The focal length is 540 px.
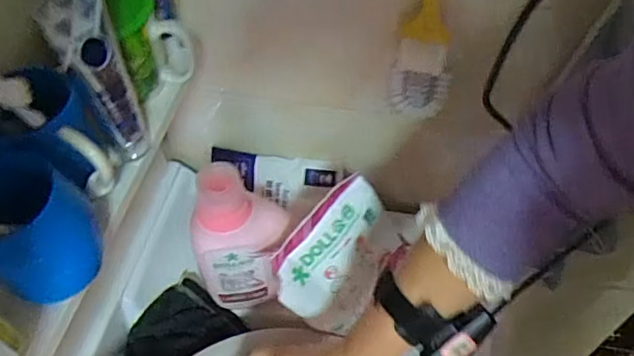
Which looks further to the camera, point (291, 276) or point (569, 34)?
point (291, 276)

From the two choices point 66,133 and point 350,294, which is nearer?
point 66,133

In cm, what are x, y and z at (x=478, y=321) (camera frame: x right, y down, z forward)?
(13.4, 11.8, 44.3)

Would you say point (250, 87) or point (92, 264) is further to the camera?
point (250, 87)

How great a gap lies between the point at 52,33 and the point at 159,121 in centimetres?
17.4

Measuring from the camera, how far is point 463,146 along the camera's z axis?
66.9 centimetres

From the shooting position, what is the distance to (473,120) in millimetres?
625

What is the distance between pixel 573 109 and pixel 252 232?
33.5 cm

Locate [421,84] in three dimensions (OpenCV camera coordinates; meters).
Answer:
(0.103, -0.093, 0.532)

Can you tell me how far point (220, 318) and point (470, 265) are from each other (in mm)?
410

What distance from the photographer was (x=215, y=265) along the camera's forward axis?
0.589 metres

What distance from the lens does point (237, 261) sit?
1.931 feet

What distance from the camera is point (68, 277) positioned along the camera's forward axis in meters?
0.381

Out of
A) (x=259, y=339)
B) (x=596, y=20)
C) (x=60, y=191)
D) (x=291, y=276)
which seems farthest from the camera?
(x=259, y=339)

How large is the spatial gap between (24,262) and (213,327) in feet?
1.207

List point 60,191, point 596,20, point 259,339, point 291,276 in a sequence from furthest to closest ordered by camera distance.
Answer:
point 259,339
point 291,276
point 596,20
point 60,191

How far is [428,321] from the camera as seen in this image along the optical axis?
1.367ft

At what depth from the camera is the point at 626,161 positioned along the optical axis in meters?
0.297

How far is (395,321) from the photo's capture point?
1.374ft

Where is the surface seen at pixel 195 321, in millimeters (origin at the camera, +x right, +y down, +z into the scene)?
(-154, 182, 680)

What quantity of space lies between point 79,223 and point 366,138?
0.394 metres

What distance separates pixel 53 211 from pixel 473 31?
40.9 cm

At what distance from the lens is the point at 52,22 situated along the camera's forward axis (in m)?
0.354
